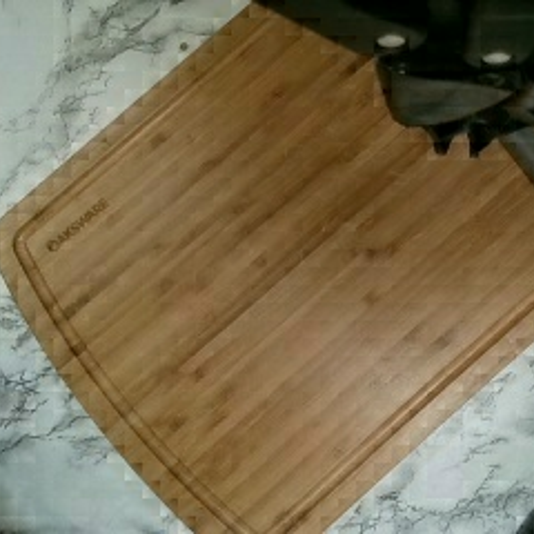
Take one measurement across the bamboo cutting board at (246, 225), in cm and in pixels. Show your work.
Real size: about 29.2 cm
Edges: (139, 100), (426, 434)
Size in the image = sqrt((426 - 139)^2 + (434 - 100)^2) = 440 px
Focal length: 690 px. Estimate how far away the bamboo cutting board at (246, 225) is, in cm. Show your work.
Distance from the camera = focal length * real size / size in the image = 690 * 29.2 / 440 = 45.8 cm
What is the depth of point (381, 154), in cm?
45.4
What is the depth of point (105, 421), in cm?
44.7
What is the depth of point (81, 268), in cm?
46.0
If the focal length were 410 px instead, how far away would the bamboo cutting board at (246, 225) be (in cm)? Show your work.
Distance from the camera = focal length * real size / size in the image = 410 * 29.2 / 440 = 27.2 cm
